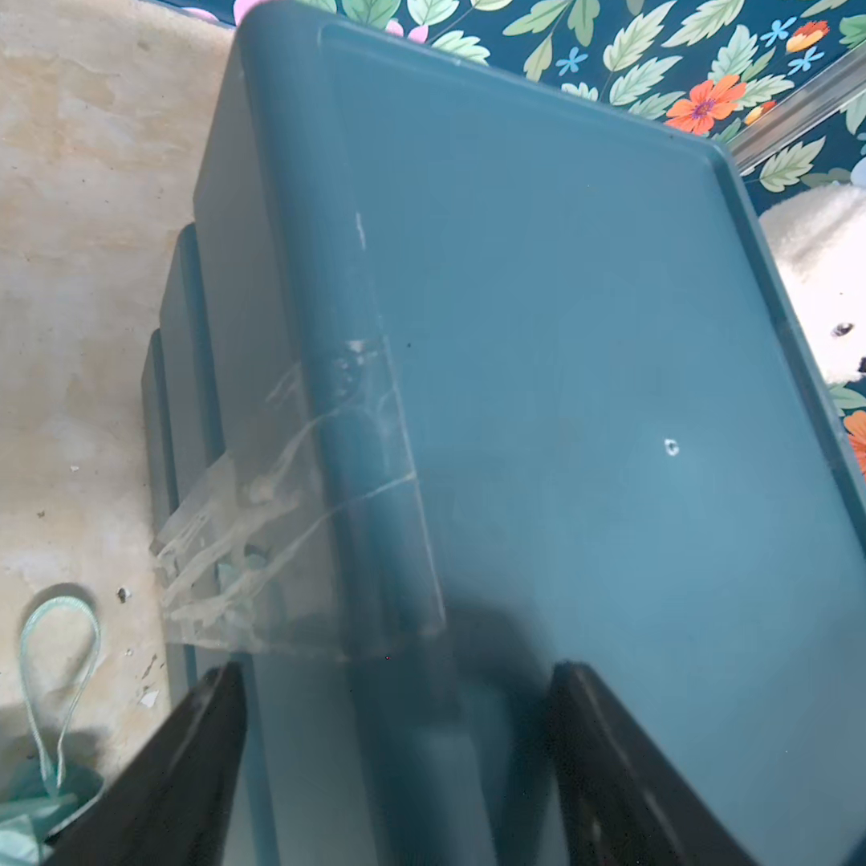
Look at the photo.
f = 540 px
You point straight at the white plush dog at (844, 235) after moving 28.6cm to the right and 1.4cm up.
Measured from the camera, the white plush dog at (844, 235) is 34.8cm away.
